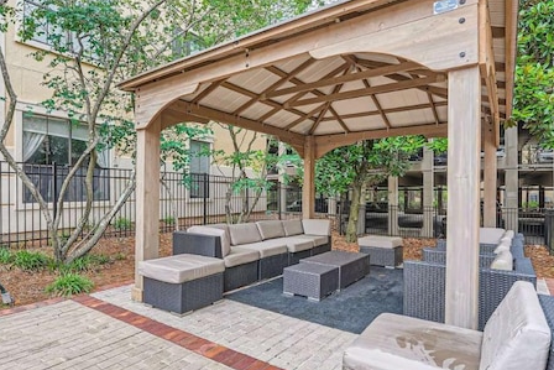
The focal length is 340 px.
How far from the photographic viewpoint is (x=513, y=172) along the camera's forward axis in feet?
45.6

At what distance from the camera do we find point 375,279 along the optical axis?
5854 millimetres

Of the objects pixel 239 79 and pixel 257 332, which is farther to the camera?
pixel 239 79

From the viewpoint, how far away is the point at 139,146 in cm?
493

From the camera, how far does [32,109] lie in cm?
860

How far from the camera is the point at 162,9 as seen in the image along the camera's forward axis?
28.1ft

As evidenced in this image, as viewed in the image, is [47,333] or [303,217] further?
[303,217]

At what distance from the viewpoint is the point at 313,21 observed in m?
3.21

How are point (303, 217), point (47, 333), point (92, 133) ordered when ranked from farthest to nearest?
point (303, 217) > point (92, 133) > point (47, 333)

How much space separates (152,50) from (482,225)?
29.4ft

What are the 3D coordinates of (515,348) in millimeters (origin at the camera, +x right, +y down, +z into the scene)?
(1057, 727, 1474)

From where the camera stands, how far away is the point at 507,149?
14.1 metres

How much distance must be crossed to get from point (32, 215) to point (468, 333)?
9.36m

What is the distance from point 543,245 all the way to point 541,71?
21.6ft

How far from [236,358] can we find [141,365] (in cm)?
83

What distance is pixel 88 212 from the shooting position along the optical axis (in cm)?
650

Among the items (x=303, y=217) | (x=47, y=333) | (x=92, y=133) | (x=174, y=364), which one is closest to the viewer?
(x=174, y=364)

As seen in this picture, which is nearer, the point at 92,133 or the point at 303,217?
the point at 92,133

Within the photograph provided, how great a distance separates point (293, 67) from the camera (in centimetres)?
504

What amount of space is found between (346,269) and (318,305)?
976 mm

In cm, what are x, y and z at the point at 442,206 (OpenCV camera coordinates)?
(835, 110, 1709)

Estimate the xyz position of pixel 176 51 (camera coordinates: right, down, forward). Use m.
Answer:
(-2.91, -3.84, 10.03)

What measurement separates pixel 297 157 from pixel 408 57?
7029mm
